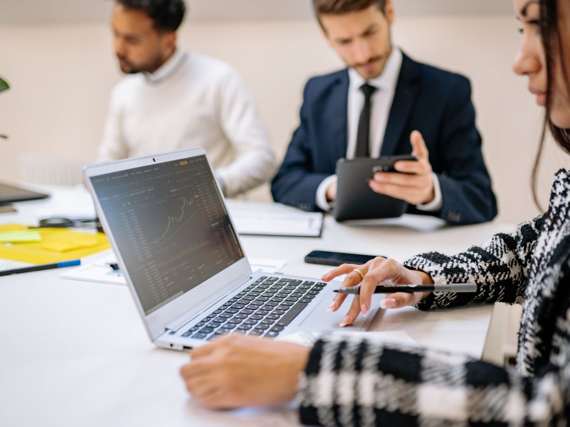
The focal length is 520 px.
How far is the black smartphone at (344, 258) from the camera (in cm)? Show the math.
Edges: (305, 256), (367, 261)
Actual size across the view ≈ 12.6 cm
Size in the image = sqrt((367 - 305)^2 + (261 - 256)^2) = 62 px
Depth = focal length * actual size / size in the image = 520 * 12.6 / 62 = 105.7 cm
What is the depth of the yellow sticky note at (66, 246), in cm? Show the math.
Edges: (42, 247), (97, 244)
Actual size across the view ≈ 12.2 cm
Size in the image = sqrt((97 - 42)^2 + (247 - 244)^2) = 55 px
Depth = focal length * actual size / size in the image = 520 * 12.2 / 55 = 115.3 cm
